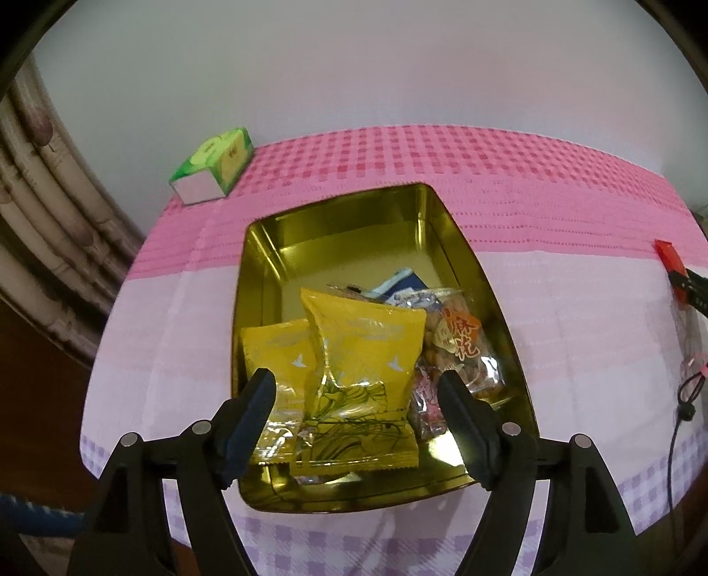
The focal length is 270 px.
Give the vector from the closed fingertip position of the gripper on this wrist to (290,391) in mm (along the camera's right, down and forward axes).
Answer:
(-37, 19, 21)

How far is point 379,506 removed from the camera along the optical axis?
0.359 ft

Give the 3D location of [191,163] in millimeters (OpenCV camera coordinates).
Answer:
(-254, -215, 331)

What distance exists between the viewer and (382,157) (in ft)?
1.14

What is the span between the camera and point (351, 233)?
26.8 cm

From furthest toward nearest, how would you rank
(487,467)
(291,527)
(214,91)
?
(214,91) → (291,527) → (487,467)

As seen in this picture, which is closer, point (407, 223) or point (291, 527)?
point (291, 527)

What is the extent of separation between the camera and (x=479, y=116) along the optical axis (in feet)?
1.19

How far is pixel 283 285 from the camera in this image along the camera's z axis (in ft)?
0.82

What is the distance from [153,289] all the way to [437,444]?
363 millimetres

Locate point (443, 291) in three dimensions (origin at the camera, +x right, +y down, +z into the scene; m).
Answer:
(0.066, -0.007, 0.196)

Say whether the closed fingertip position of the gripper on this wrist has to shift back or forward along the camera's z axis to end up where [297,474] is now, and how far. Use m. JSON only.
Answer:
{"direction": "back", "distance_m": 0.021}

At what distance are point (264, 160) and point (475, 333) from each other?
0.42 m

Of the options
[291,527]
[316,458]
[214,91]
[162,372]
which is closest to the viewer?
[316,458]

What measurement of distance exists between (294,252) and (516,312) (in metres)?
0.22

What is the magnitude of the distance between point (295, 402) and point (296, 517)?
9.6cm

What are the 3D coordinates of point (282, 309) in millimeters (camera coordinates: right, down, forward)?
(-64, 8, 237)

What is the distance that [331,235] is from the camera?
26.9 cm

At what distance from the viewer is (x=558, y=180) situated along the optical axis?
11.15 inches

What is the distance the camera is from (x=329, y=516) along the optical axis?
0.14 metres

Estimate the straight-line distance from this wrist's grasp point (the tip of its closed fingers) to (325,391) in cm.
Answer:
1.9

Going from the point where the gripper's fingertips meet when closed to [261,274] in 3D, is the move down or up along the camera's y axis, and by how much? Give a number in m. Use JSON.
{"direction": "up", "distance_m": 0.058}

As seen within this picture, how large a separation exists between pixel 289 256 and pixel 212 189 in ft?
0.69

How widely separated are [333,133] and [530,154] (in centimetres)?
33.9

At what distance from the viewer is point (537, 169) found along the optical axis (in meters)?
0.30

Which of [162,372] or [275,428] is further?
[162,372]

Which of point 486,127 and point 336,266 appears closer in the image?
point 336,266
